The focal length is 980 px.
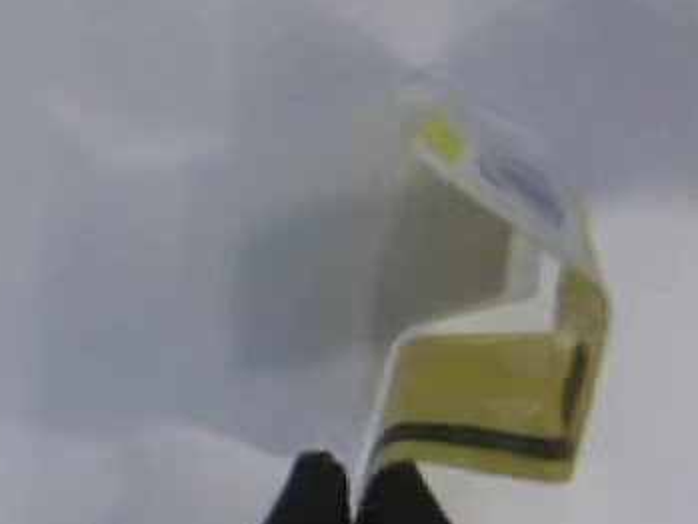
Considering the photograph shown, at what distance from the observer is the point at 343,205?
0.13 meters

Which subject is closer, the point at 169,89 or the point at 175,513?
the point at 169,89

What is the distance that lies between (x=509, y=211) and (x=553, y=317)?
0.058 ft

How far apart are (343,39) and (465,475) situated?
0.07 m

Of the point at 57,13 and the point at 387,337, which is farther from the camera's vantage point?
the point at 387,337

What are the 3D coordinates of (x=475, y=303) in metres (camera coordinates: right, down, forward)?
(0.018, 0.006, 0.137)

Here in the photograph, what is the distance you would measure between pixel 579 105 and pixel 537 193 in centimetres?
1.3

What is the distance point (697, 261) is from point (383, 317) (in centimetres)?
4.5

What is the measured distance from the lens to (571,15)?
12.4 centimetres

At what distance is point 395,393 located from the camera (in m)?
0.14

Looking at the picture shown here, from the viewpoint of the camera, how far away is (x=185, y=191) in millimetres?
125

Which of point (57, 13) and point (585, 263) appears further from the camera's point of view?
point (585, 263)

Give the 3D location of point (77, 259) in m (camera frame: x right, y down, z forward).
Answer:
(-0.035, 0.000, 0.127)

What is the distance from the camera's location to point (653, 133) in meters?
0.13

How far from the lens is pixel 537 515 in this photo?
15.0cm

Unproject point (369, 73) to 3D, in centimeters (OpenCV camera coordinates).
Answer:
(0.3, -2.4, 12.3)

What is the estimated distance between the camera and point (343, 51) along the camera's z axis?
0.12 meters

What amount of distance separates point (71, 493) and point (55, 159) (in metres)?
0.05

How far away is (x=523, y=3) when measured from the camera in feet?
0.40

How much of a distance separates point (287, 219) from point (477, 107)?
0.03m

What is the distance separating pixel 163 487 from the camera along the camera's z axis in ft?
0.46
